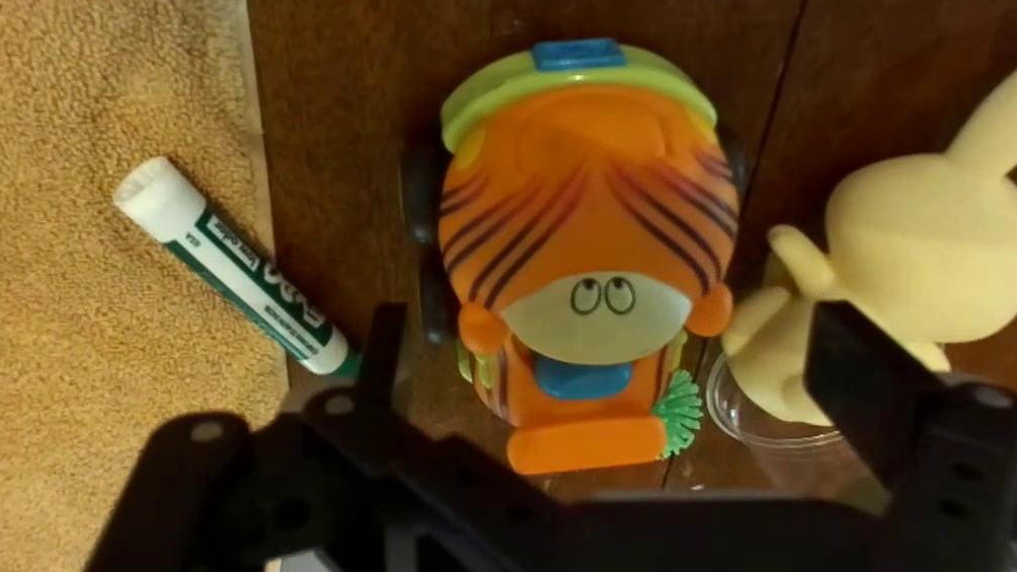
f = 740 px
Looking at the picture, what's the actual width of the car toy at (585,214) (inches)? Looks like 2.8 in.
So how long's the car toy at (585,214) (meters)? Maybe 0.125 m.
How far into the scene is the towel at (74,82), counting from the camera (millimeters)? Depth: 196 mm.
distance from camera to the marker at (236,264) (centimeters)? 22.2 cm from the camera.
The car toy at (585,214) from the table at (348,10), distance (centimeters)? It's about 8.0 cm.
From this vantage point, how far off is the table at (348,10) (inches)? I'd say 7.5 in.
